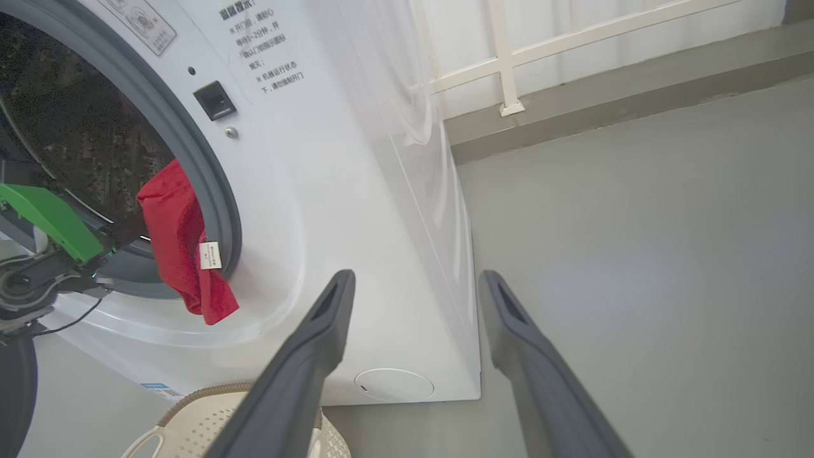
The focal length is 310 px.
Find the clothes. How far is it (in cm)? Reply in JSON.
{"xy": [180, 247], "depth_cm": 27.7}
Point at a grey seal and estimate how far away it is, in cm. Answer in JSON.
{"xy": [222, 210], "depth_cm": 24.6}
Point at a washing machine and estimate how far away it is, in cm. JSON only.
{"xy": [331, 191], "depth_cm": 20.5}
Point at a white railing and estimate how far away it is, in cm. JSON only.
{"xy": [508, 58], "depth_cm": 75.0}
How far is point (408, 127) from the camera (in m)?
0.278
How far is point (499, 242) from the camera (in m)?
0.604
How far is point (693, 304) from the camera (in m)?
0.398
